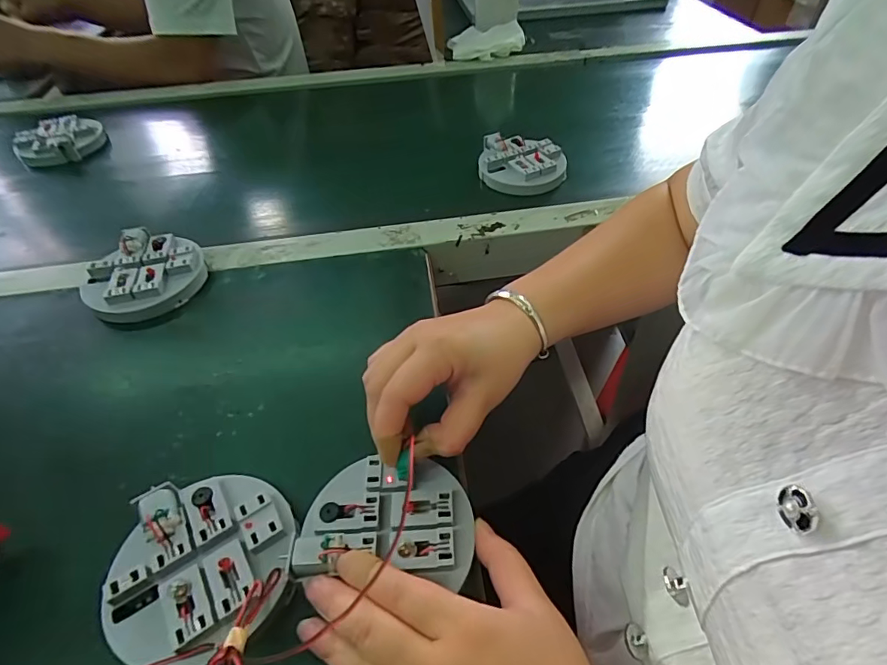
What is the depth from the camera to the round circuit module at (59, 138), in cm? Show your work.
Opposite edges: (12, 150), (106, 132)
Actual size across the line of sight ≈ 12.9 cm
Apparent size = √((106 − 12)² + (150 − 132)²) = 96 px
Focal length ≈ 490 px
Distance from the camera = focal length × actual size ÷ apparent size = 490 × 12.9 ÷ 96 = 65.8 cm
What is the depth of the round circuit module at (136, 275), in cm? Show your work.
Opposite edges: (83, 282), (206, 281)
Actual size across the line of sight ≈ 11.4 cm
Apparent size = √((206 − 83)² + (282 − 281)²) = 123 px
Distance from the camera = focal length × actual size ÷ apparent size = 490 × 11.4 ÷ 123 = 45.4 cm
